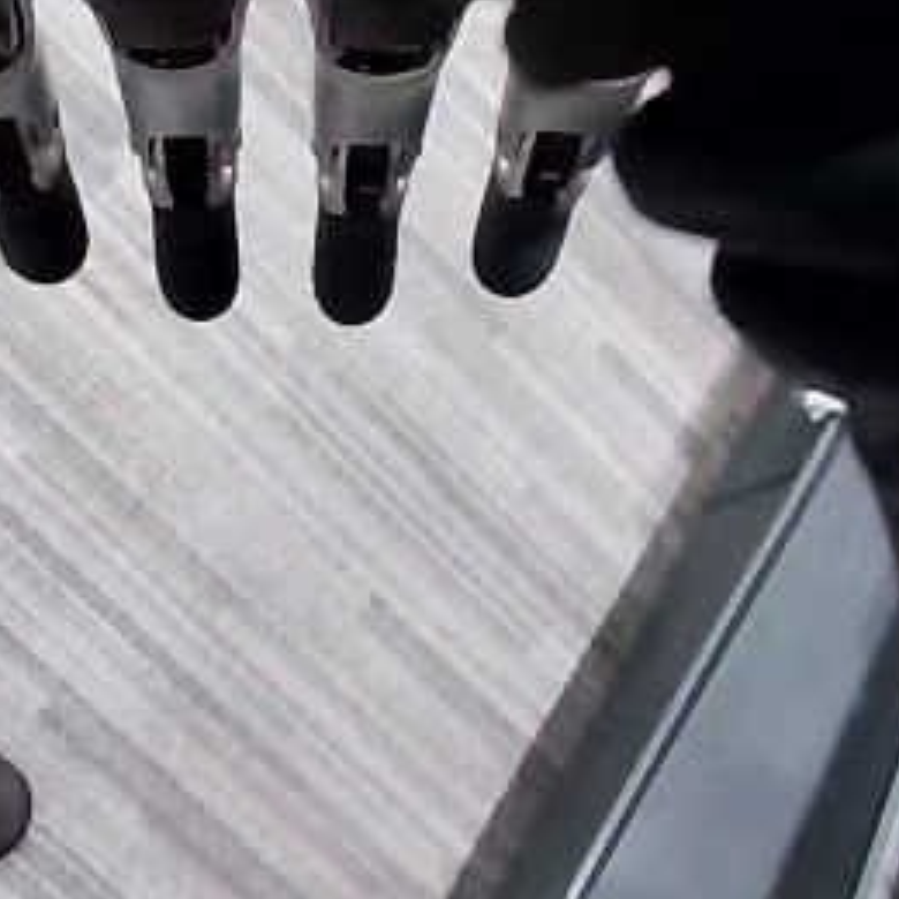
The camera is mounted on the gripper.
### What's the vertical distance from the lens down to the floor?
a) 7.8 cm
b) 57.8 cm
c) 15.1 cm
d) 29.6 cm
b

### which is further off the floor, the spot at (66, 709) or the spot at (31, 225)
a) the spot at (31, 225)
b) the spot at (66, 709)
a

